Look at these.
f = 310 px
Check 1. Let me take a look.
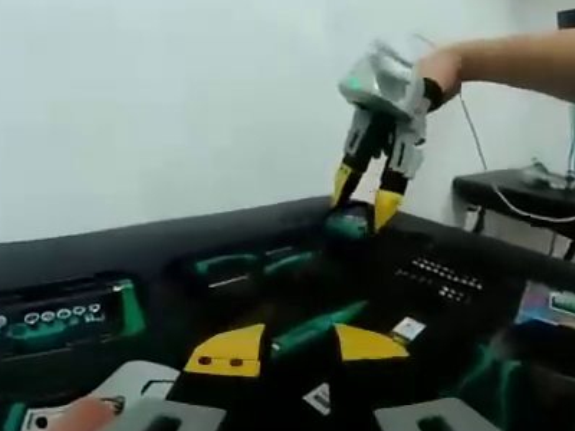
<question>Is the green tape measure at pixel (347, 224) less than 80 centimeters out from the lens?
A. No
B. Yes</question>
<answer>B</answer>
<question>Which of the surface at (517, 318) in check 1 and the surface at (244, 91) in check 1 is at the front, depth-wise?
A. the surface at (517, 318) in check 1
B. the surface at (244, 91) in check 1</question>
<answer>A</answer>
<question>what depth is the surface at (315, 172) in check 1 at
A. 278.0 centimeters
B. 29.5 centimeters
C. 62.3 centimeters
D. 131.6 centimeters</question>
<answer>C</answer>
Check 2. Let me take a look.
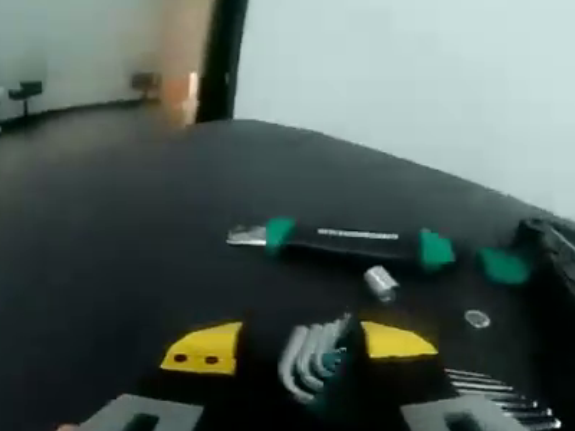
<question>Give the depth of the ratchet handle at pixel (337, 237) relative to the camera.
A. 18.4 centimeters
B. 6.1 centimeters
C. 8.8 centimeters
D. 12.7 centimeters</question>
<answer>A</answer>
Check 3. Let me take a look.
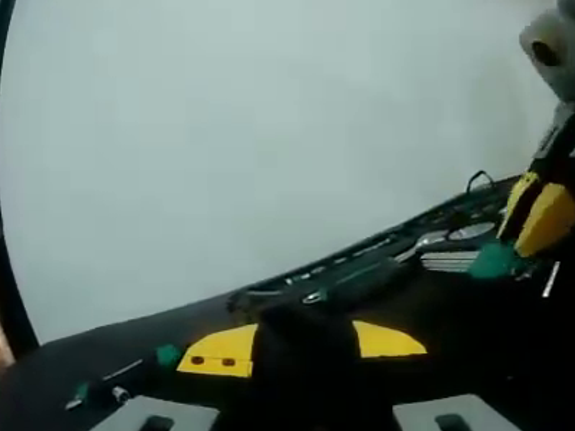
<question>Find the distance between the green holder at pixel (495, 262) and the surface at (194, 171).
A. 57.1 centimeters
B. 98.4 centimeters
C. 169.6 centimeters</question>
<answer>A</answer>
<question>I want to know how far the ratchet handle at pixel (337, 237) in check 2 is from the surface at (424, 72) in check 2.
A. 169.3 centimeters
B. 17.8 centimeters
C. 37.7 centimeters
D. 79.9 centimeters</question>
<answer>C</answer>
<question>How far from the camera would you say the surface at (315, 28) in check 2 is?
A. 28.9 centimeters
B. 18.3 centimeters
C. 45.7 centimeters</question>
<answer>C</answer>
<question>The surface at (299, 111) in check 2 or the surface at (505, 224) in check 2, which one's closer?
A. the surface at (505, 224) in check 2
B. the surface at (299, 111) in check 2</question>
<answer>A</answer>
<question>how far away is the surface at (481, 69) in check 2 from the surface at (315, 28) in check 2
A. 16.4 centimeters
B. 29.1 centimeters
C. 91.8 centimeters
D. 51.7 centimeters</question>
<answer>B</answer>
